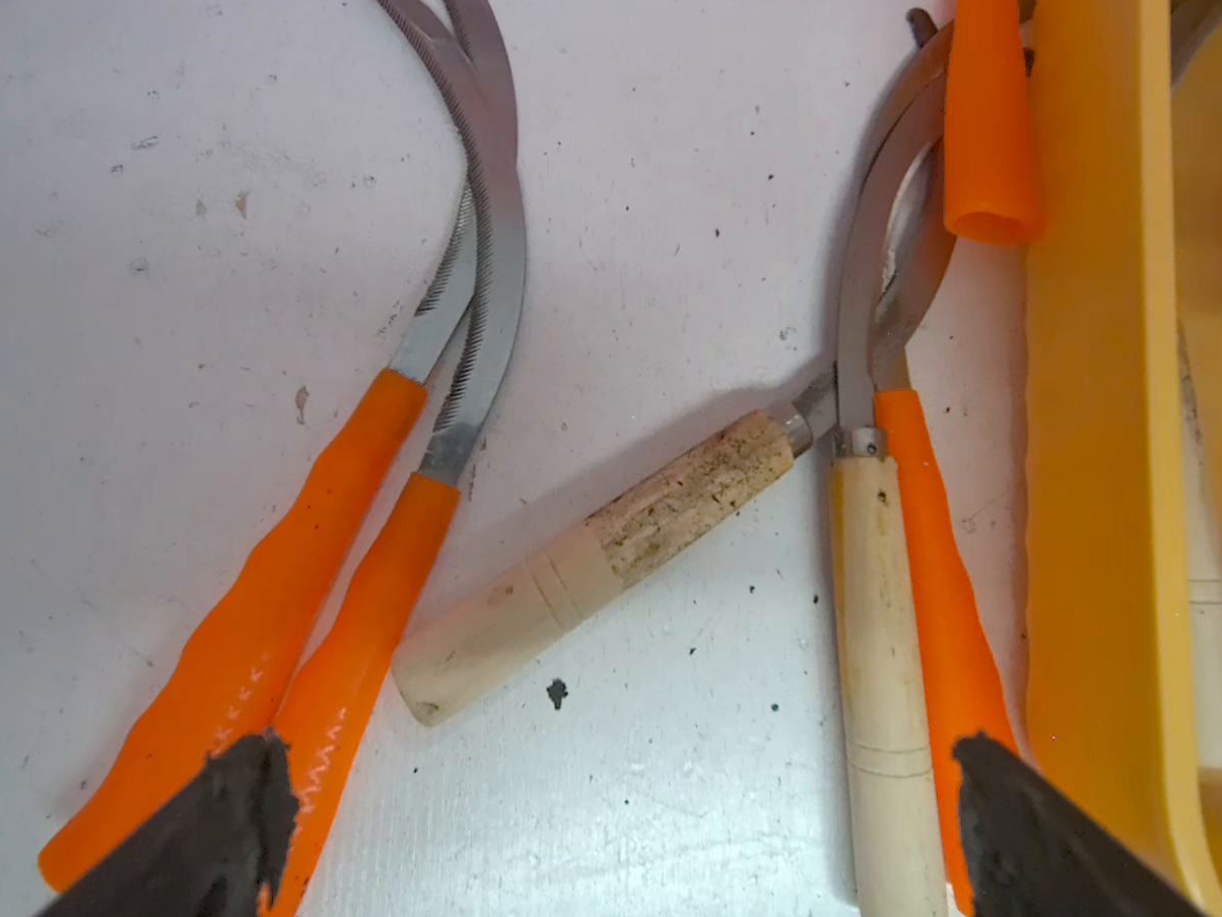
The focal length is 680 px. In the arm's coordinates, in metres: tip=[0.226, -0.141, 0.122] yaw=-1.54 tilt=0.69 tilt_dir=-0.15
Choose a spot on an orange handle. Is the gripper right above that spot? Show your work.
Orange handle: pixel (220, 694)
Going straight down, the gripper lands at: (548, 652)
Error right in the image ≈ -0.087 m
Error up in the image ≈ -0.006 m
Image right, in the arm's axes = (cos(yaw), sin(yaw)) = (cos(-1.54), sin(-1.54)) = (0.031, -1.000)
Image up, in the arm's axes = (-sin(yaw), cos(yaw)) = (1.000, 0.031)
Move = error right × image right + error up × image up = -0.087 × (0.031, -1.000) + (-0.006) × (1.000, 0.031) = (-0.009, 0.087) m
Target = tip + move = (0.226, -0.141) + (-0.009, 0.087) = (0.217, -0.054) m
Length of the move = √((-0.009)² + 0.087²) = 0.087 m
Lined up (within 0.02 m)? 0.087 ≥ 0.02, so no
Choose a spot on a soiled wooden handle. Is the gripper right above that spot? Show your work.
Soiled wooden handle: pixel (491, 635)
Going straight down, the gripper lands at: (548, 652)
Error right in the image ≈ -0.017 m
Error up in the image ≈ 0.008 m
Image right, in the arm's axes = (cos(yaw), sin(yaw)) = (cos(-1.54), sin(-1.54)) = (0.031, -1.000)
Image up, in the arm's axes = (-sin(yaw), cos(yaw)) = (1.000, 0.031)
Move = error right × image right + error up × image up = -0.017 × (0.031, -1.000) + 0.008 × (1.000, 0.031) = (0.007, 0.017) m
Target = tip + move = (0.226, -0.141) + (0.007, 0.017) = (0.233, -0.124) m
Length of the move = √(0.007² + 0.017²) = 0.018 m
Lined up (within 0.02 m)? 0.018 < 0.02, so yes
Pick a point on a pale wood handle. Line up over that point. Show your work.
Pale wood handle: pixel (883, 702)
Going straight down, the gripper lands at: (548, 652)
Error right in the image ≈ 0.094 m
Error up in the image ≈ -0.012 m
Image right, in the arm's axes = (cos(yaw), sin(yaw)) = (cos(-1.54), sin(-1.54)) = (0.031, -1.000)
Image up, in the arm's axes = (-sin(yaw), cos(yaw)) = (1.000, 0.031)
Move = error right × image right + error up × image up = 0.094 × (0.031, -1.000) + (-0.012) × (1.000, 0.031) = (-0.009, -0.094) m
Target = tip + move = (0.226, -0.141) + (-0.009, -0.094) = (0.217, -0.235) m
Length of the move = √((-0.009)² + (-0.094)²) = 0.094 m
Lined up to begin with (within 0.02 m)? 0.094 ≥ 0.02, so no
